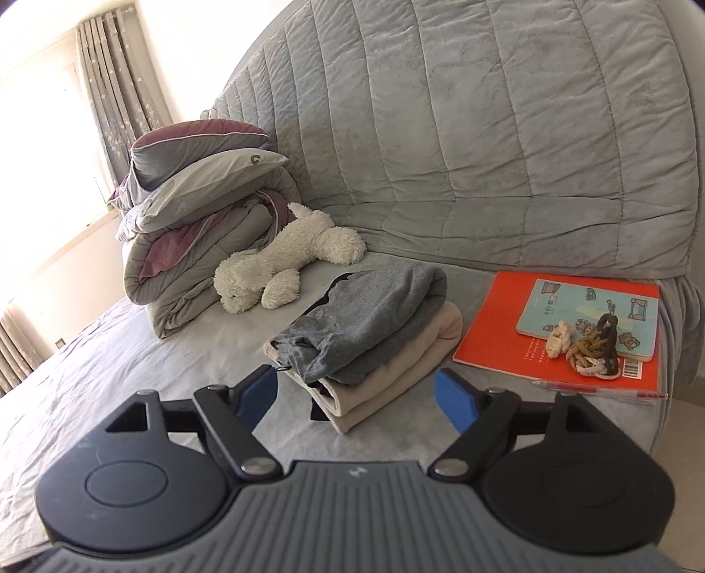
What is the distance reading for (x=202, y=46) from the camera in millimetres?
1103

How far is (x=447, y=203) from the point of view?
523mm

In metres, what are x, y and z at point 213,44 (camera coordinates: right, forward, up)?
(-0.623, 1.034, 1.090)

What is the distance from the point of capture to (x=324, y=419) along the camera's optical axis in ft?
1.06

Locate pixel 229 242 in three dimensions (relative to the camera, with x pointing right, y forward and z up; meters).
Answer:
(-0.311, 0.766, 0.123)

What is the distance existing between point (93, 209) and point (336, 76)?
242.2 centimetres

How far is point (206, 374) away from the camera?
499 millimetres

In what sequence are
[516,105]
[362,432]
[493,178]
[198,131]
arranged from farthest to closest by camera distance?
[198,131], [493,178], [516,105], [362,432]

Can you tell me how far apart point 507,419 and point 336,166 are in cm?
71.9

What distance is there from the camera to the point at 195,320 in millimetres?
713

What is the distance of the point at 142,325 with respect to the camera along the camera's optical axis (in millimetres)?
847

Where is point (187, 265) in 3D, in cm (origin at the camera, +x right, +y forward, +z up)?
(-40.4, 72.1, 6.6)

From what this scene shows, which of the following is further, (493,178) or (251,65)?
(251,65)

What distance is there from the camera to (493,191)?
44.7cm

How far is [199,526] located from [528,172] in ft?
1.58

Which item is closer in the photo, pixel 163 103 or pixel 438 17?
pixel 438 17

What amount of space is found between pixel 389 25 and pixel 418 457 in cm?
66.5

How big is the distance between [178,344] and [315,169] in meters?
0.53

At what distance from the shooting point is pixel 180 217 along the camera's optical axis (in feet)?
2.12

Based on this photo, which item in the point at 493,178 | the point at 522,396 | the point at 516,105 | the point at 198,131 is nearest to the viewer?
the point at 522,396

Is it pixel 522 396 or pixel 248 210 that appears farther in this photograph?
pixel 248 210

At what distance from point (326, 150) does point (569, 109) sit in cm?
54.8

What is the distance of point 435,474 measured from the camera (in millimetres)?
55
